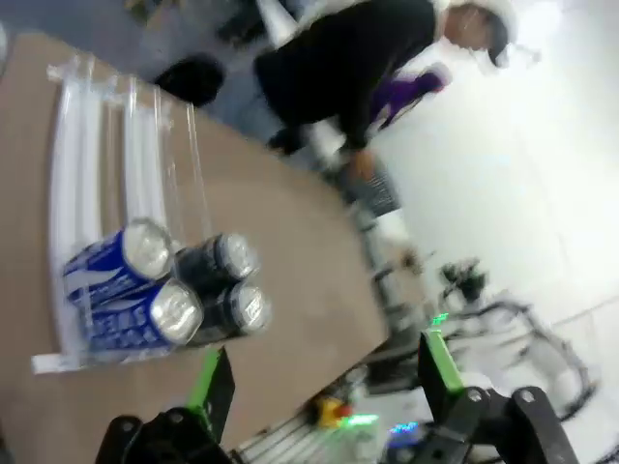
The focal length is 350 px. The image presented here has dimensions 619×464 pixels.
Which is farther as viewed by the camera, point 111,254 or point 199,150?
point 199,150

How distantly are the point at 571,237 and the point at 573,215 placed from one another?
0.867 ft

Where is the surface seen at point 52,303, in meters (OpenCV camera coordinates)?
(-0.259, 0.066, 0.283)

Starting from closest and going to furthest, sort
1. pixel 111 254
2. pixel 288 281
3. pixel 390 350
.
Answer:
pixel 111 254 < pixel 288 281 < pixel 390 350

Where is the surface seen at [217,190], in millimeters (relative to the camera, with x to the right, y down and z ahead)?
(-168, -85, 621)

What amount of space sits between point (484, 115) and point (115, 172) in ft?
14.29

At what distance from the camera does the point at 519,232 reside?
3.66 m

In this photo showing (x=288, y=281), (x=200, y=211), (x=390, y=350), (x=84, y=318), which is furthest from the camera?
(x=390, y=350)

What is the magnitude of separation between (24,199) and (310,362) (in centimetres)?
58.9

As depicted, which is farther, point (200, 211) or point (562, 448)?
point (200, 211)

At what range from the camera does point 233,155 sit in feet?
2.35

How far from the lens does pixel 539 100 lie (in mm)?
3428

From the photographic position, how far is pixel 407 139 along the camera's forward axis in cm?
425.6

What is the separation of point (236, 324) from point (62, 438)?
0.22m

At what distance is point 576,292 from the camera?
129.75 inches

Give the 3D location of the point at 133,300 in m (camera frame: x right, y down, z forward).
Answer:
(-0.142, 0.050, 0.257)

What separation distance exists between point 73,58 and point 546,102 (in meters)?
4.63

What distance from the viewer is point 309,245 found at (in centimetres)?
89.4

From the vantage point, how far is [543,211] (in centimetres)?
350.8

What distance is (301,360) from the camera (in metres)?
0.67

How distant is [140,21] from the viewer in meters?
1.58

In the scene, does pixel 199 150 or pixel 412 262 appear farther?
pixel 412 262

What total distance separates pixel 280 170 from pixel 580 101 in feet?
14.21
